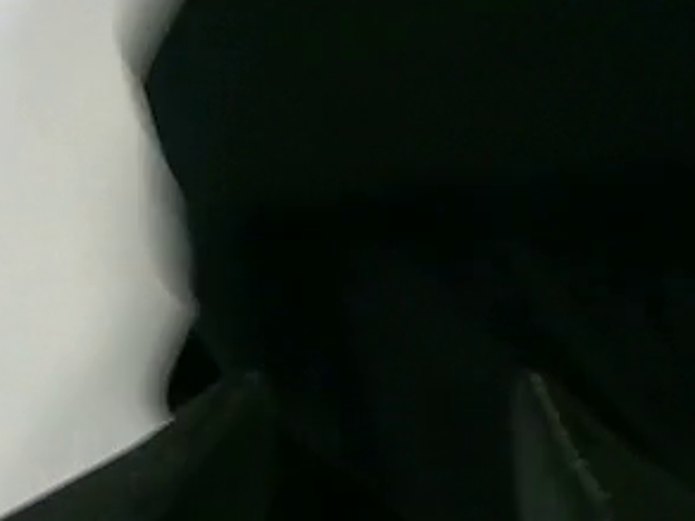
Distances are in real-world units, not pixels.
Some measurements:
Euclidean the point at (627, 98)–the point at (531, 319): 0.063 m
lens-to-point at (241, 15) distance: 0.252 m
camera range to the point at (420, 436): 0.246 m
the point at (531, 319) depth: 0.245 m
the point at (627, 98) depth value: 0.239 m
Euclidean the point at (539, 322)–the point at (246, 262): 0.080 m
